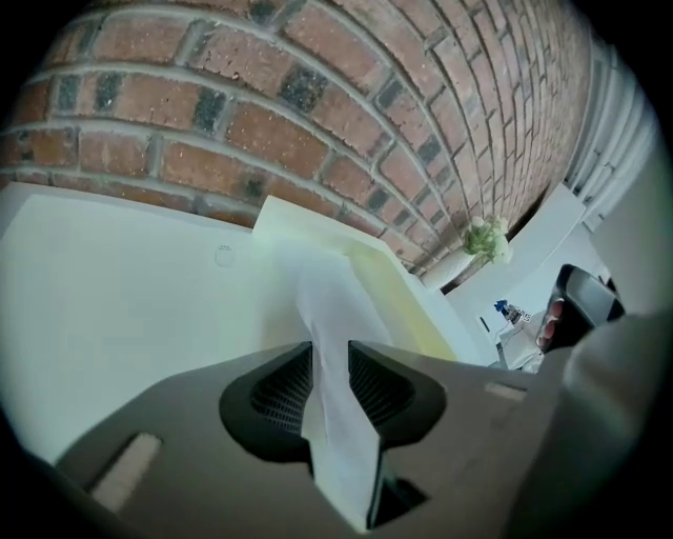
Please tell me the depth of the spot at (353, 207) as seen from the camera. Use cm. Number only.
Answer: 24.0
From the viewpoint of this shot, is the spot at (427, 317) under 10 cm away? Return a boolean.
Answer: false
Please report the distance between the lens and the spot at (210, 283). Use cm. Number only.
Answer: 11.4
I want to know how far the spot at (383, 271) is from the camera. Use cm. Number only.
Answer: 24.6
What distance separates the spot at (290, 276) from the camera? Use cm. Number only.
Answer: 17.1
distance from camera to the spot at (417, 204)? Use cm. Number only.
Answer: 28.2
